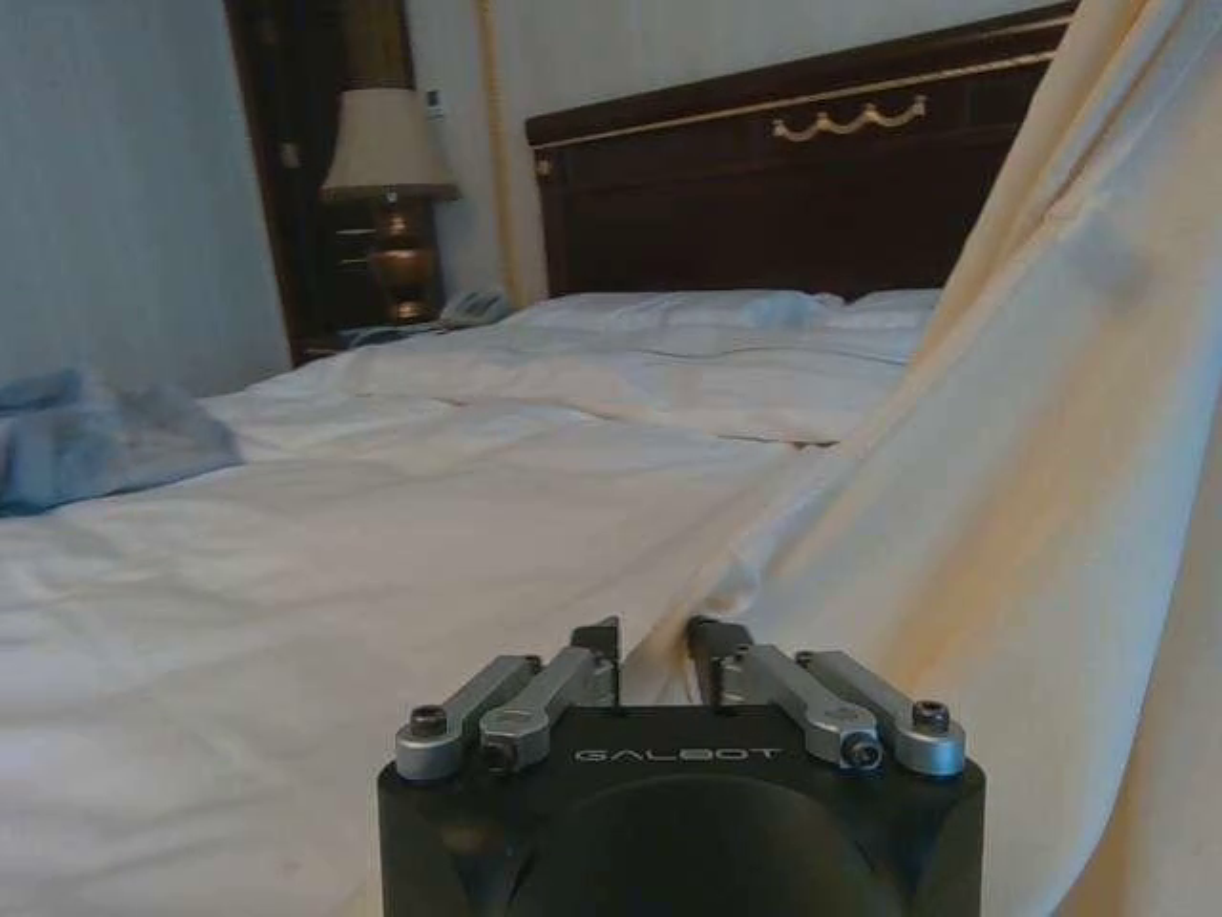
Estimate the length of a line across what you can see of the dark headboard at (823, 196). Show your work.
Real size ≈ 54.0 cm
Edge pixels: (794, 61), (844, 292)
Size in the image = √((844 − 794)² + (292 − 61)²) = 236 px
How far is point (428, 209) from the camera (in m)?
2.638
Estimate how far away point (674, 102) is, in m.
1.921
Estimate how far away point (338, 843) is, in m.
0.300
